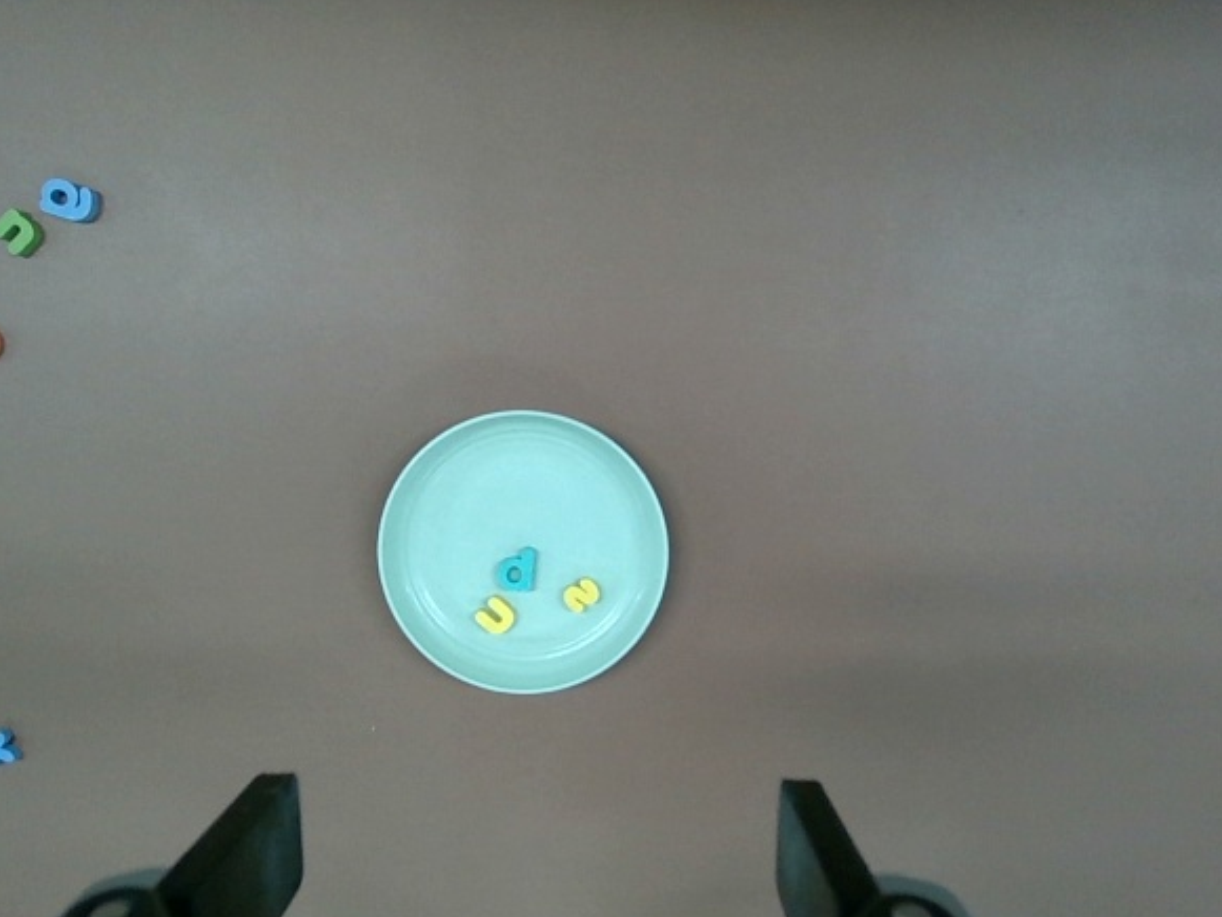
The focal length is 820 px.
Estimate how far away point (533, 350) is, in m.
0.56
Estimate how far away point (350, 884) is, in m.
0.62
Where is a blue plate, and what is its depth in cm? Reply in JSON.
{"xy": [522, 507], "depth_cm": 57.0}
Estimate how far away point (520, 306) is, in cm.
55.5
